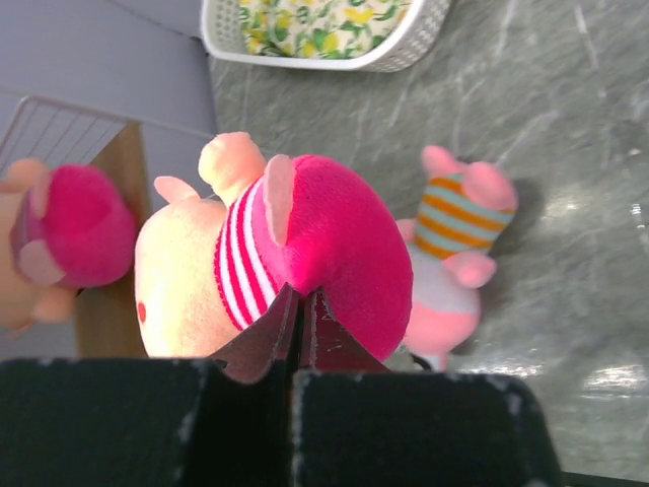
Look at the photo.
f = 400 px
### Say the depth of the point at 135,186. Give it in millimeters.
About 318 millimeters.

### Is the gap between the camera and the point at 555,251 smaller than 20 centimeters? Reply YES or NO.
NO

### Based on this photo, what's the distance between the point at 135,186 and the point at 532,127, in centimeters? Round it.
The distance is about 35 centimeters.

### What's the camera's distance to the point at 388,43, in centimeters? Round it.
Roughly 36 centimeters from the viewpoint.

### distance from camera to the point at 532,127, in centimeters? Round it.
The point at 532,127 sits about 36 centimeters away.

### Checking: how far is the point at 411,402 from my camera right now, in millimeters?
Somewhere near 32 millimeters.

